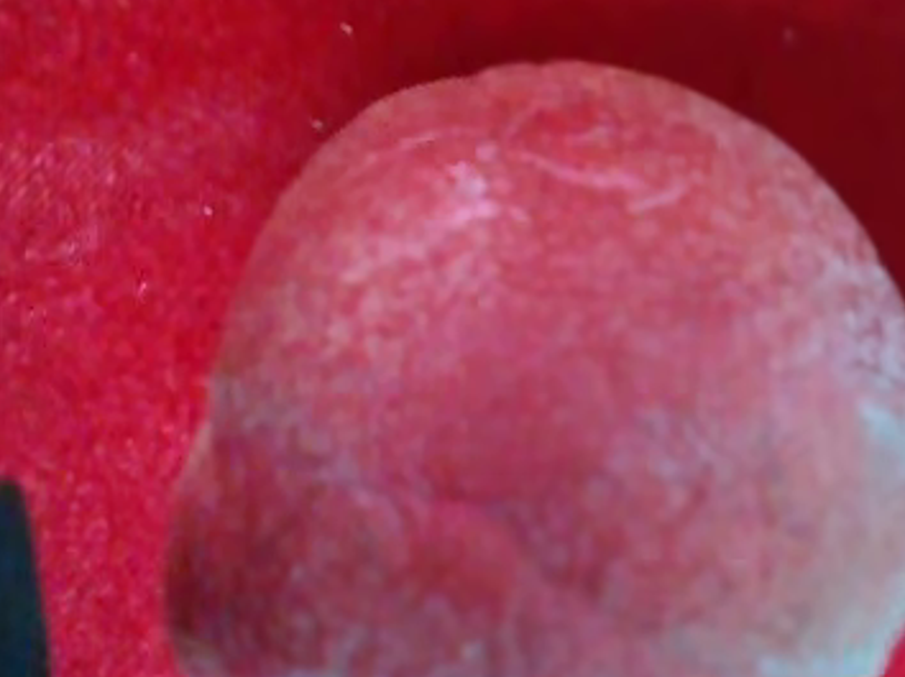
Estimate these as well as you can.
Distance between end-effector fingertips and the peach? In millimeters, please. No need to be exact. Just the number.
17

